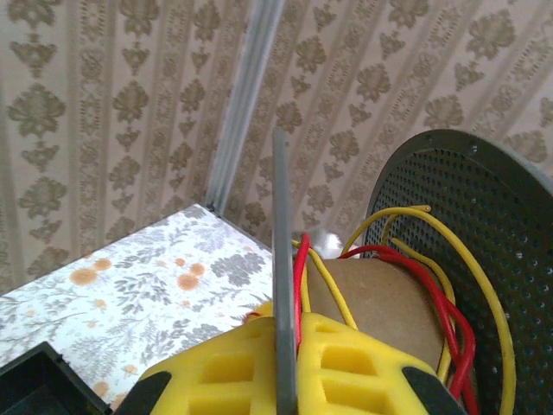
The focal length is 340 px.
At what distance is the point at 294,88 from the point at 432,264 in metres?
0.64

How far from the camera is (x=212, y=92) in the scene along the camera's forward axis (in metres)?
0.70

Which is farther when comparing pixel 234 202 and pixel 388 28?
pixel 234 202

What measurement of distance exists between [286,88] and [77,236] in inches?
19.72

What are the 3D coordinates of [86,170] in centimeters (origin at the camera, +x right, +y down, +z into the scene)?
(-30.9, -6.0, 53.6)

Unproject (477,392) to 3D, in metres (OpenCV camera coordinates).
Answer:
(0.063, 0.059, 0.106)

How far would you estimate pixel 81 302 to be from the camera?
21.70 inches

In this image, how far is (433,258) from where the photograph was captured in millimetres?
138

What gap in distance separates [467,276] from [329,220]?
665 millimetres

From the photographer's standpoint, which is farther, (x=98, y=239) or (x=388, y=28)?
(x=98, y=239)

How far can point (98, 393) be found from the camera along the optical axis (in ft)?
1.48

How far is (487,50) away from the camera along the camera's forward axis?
536mm

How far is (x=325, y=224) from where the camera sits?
0.79 m

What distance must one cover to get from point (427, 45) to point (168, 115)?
18.68 inches

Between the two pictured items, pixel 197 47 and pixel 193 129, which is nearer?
pixel 197 47

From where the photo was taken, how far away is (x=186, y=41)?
56.7 cm

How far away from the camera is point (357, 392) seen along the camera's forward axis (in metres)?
0.06

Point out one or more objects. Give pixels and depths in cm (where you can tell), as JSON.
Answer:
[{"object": "brown core", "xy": [380, 298], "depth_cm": 11.9}, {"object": "red cable", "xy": [301, 268]}]
